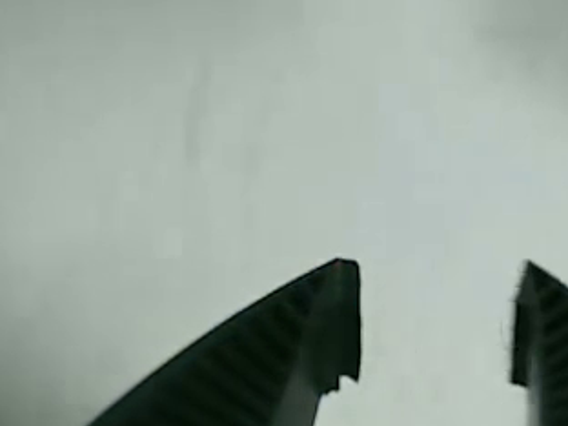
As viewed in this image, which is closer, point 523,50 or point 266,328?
point 266,328

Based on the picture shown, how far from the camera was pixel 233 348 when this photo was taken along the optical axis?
0.11 metres

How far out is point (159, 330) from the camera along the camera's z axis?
0.23 meters

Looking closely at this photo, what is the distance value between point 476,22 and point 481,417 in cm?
10.9

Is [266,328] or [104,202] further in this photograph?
[104,202]

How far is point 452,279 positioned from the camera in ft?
0.73

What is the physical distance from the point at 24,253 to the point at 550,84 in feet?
0.48

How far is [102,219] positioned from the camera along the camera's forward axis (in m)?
0.22

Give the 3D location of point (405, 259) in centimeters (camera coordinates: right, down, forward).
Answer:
(3.3, 1.3, 22.2)

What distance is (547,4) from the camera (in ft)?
0.69

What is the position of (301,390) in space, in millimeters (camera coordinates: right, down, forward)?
(2, 24, 114)

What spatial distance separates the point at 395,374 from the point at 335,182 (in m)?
0.06

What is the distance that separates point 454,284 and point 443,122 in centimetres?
4.5

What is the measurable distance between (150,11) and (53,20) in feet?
0.08

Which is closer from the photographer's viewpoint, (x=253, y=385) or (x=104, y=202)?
(x=253, y=385)

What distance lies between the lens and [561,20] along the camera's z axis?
0.21 metres

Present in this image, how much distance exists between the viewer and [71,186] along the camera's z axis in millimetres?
223

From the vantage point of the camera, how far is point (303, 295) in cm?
12.7

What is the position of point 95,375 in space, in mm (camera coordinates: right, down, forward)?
(-49, 43, 231)

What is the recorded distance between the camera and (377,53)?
213mm
